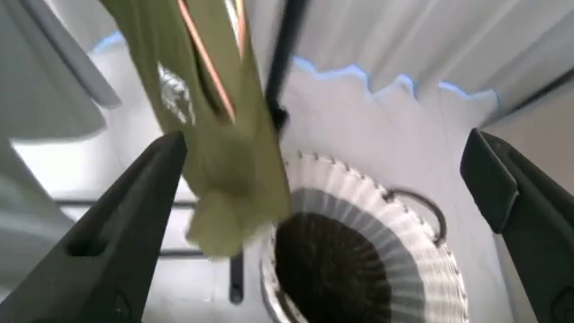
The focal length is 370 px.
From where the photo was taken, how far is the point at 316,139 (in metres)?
1.274

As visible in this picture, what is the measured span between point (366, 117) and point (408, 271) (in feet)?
2.094

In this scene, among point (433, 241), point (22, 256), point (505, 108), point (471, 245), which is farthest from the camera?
point (505, 108)

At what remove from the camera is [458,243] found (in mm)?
1238

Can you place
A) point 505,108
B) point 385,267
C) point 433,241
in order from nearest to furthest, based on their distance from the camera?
point 433,241
point 385,267
point 505,108

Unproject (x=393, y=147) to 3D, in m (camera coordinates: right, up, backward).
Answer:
(0.383, 0.051, -1.328)

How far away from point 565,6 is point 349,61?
659 millimetres

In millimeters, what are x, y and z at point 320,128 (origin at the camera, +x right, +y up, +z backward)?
(118, 118, -1293)

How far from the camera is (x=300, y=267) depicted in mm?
1035

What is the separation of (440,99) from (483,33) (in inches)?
16.59

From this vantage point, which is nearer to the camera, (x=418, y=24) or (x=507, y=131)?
(x=418, y=24)

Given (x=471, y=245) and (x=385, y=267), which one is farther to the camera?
(x=471, y=245)

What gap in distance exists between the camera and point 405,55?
119.6 centimetres

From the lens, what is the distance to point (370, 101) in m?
1.387

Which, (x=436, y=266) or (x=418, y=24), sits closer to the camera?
(x=436, y=266)

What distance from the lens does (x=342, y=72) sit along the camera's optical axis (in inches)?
55.03

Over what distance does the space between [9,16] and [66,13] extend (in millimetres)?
606

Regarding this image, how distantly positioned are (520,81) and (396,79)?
1.549ft

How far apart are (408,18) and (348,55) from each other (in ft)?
0.885

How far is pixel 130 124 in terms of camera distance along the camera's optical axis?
1182 millimetres

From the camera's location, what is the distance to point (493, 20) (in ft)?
3.347

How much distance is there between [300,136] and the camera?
1260 mm

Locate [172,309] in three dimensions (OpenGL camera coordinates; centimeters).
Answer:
(-31.2, -40.4, -102.4)
